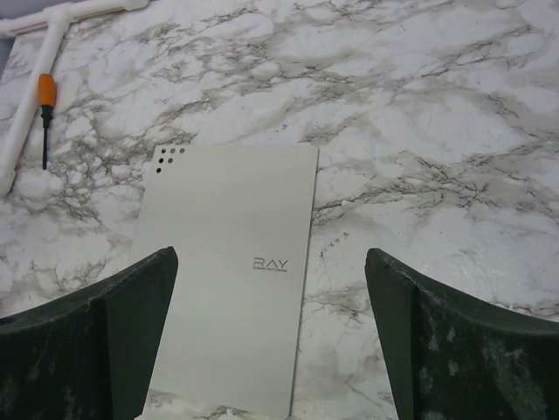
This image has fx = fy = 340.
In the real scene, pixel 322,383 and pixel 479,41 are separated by 42.6 centimetres, point to point.
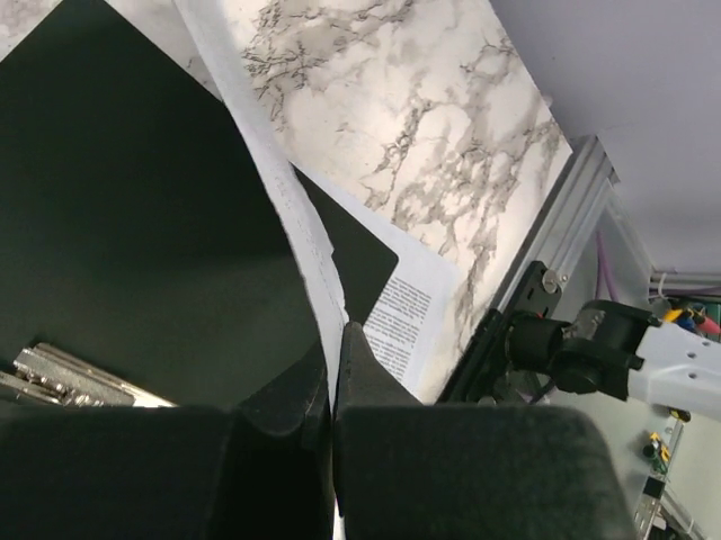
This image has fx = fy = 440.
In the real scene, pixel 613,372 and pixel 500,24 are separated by 39.0 centimetres, point to point.
